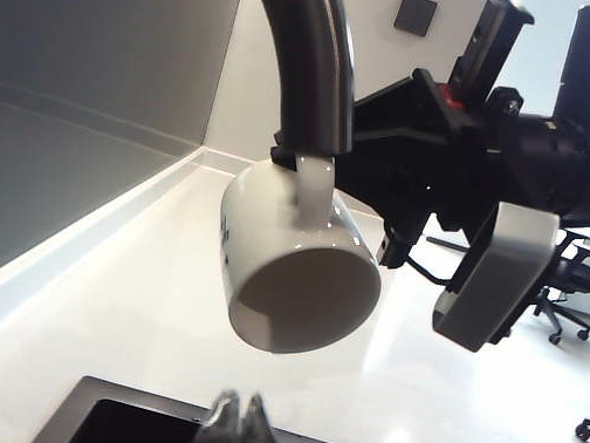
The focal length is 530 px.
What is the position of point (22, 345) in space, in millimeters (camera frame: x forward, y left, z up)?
(517, 261, -118)

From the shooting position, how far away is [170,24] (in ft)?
2.776

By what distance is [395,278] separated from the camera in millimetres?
1019

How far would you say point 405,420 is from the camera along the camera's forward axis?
582 millimetres

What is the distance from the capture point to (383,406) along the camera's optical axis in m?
0.597

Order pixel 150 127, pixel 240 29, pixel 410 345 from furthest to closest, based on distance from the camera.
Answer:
pixel 240 29, pixel 150 127, pixel 410 345

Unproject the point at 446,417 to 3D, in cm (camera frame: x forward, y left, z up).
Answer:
(61.0, -17.1, -22.1)

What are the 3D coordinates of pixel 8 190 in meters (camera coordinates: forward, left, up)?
(0.513, 0.275, 0.030)

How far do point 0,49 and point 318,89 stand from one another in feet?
1.277

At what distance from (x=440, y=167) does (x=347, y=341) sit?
478 mm

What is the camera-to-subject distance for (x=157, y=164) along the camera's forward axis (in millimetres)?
1003

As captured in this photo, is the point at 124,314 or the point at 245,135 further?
the point at 245,135

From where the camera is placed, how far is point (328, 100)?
15.1 cm

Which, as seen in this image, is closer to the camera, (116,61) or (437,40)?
(116,61)

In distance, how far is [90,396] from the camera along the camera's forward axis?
1.543 feet

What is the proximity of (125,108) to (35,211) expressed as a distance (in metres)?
0.234

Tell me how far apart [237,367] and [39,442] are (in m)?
0.220

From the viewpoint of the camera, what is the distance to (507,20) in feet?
0.851

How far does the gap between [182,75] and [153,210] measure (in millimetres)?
259

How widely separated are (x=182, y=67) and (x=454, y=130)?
805mm

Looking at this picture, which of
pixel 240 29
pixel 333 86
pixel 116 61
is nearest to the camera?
pixel 333 86

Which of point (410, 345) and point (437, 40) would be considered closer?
point (410, 345)

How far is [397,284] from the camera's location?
99.4 centimetres
